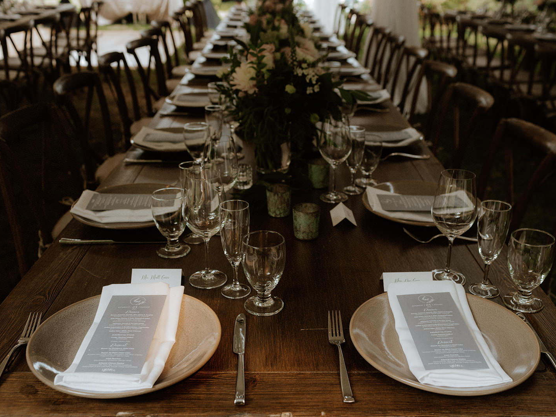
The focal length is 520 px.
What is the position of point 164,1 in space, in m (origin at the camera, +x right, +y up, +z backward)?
(-2.35, 4.28, -10.78)

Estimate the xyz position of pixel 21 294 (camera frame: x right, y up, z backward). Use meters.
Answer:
(-0.52, -0.18, -1.07)

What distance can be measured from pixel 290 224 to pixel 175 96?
57.6 inches

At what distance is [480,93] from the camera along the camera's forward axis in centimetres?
215

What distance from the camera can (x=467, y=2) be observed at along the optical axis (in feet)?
36.2

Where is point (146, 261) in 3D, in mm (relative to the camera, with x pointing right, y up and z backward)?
(-301, -122, -1193)

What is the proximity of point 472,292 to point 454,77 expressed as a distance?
1.83m

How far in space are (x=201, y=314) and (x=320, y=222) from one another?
525 mm

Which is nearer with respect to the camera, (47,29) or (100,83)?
(100,83)

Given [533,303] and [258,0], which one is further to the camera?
[258,0]

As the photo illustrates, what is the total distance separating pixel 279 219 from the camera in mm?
1396

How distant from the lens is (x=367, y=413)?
767mm

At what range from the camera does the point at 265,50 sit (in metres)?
1.52

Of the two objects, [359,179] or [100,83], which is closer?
[359,179]

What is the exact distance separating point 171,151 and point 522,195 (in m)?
1.17

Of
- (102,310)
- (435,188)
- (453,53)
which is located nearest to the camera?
(102,310)

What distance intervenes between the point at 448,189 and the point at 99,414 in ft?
2.67

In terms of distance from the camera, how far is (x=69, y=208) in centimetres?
234

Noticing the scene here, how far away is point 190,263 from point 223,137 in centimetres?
47

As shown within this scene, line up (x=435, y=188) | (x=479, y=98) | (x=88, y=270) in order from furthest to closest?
(x=479, y=98)
(x=435, y=188)
(x=88, y=270)

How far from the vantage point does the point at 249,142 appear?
1.62 m

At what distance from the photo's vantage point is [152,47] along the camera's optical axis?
3.74 metres

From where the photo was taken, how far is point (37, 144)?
435cm
